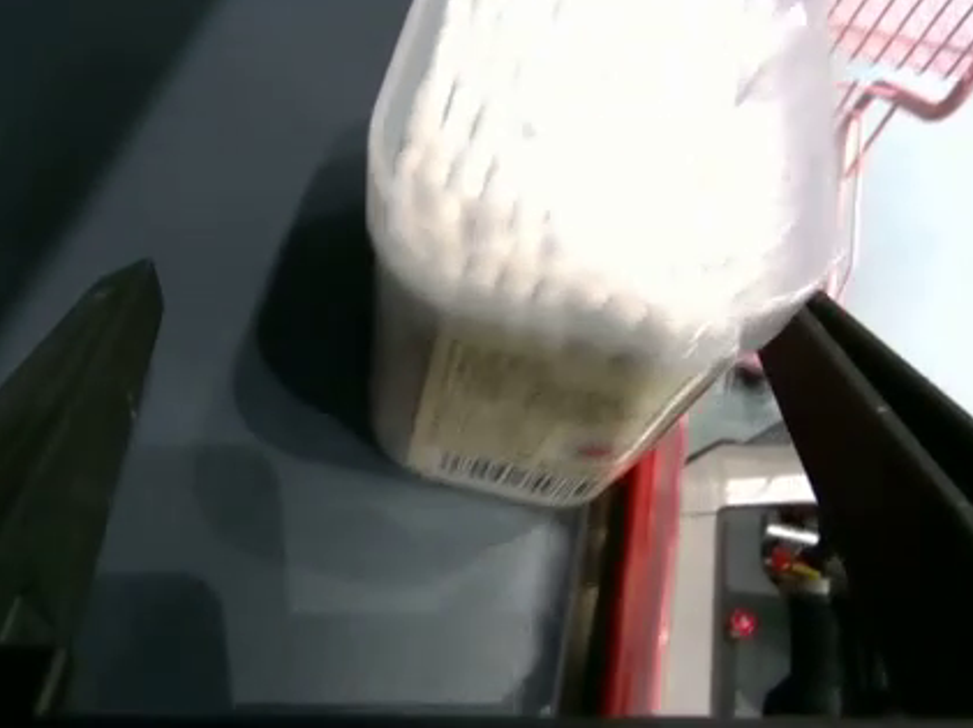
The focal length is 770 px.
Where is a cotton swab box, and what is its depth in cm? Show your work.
Pixel: (585, 197)
Edge pixels: (366, 201), (835, 201)
Span in the image = 835 - 366 = 469 px
True span ≈ 6.4 cm
Depth = focal length × true span / span in the image = 770 × 6.4 / 469 = 10.5 cm
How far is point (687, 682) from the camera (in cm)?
14.4
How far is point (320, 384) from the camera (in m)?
0.17
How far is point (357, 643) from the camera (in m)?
0.14
